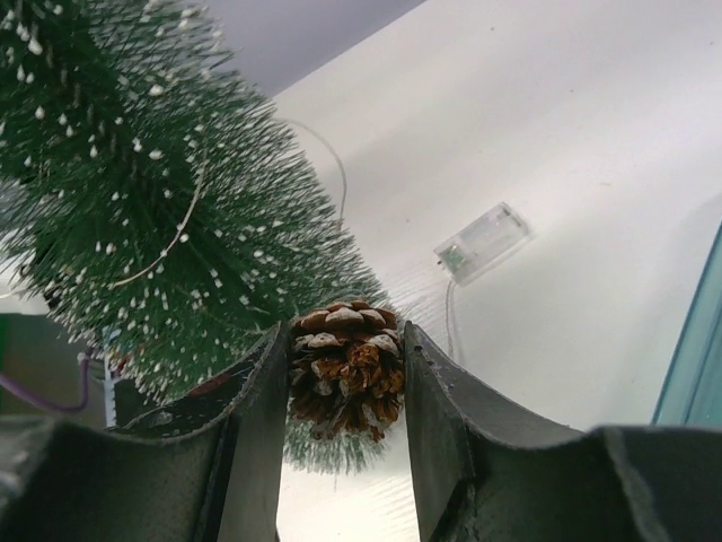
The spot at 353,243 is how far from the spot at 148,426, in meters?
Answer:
0.386 m
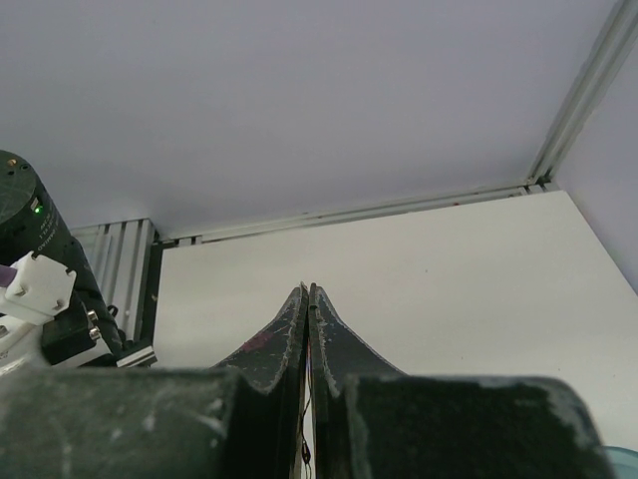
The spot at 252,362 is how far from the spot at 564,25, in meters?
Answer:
0.634 m
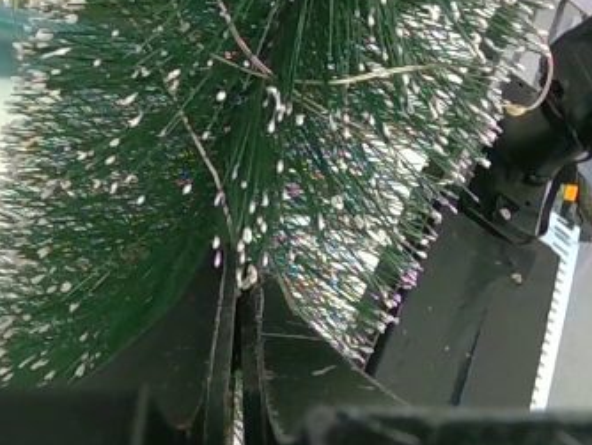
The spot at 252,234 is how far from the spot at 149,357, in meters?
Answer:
0.051 m
